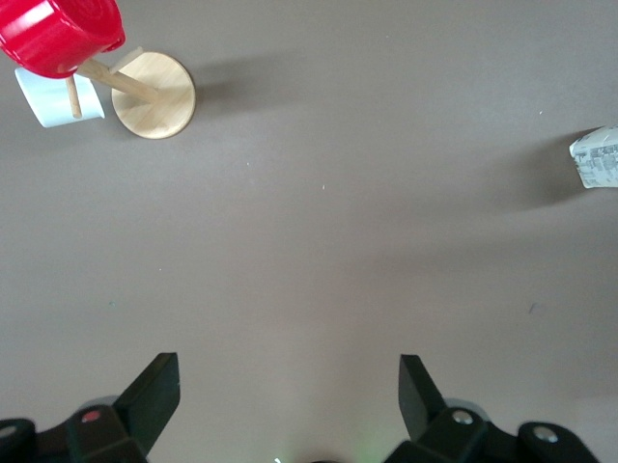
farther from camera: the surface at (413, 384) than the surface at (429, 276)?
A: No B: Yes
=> A
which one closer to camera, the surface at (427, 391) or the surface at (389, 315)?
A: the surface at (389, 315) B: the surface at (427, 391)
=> B
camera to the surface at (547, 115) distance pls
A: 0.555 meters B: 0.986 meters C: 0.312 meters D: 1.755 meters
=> A
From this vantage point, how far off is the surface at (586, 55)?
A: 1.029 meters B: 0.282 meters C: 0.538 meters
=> C
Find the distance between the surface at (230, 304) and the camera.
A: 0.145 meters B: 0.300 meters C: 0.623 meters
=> C
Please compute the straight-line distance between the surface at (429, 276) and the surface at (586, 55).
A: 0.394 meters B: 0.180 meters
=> A
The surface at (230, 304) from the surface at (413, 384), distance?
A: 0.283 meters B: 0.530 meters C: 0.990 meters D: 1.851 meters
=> B
